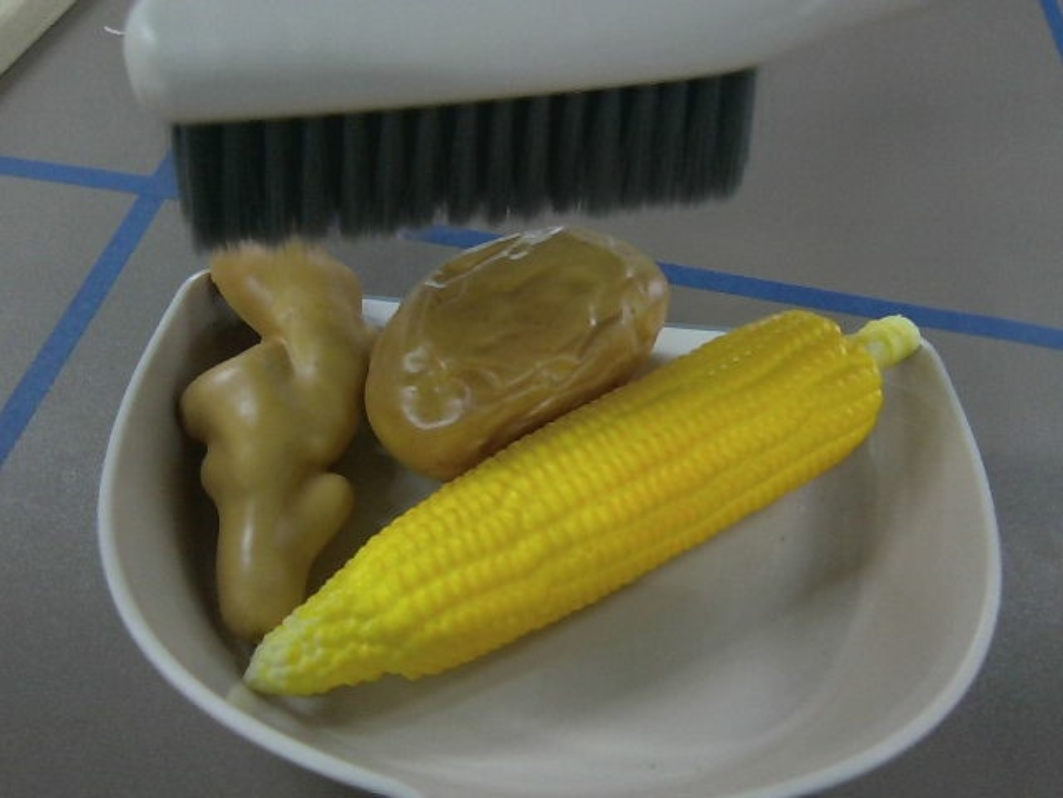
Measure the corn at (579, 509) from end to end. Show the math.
Physical span ≈ 20.7 cm
Endpoints: (256, 688), (913, 326)
Apparent span = √((913 - 256)² + (688 - 326)²) = 750 px
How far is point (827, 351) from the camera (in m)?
0.211
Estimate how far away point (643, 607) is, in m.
0.220
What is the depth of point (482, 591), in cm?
17.8
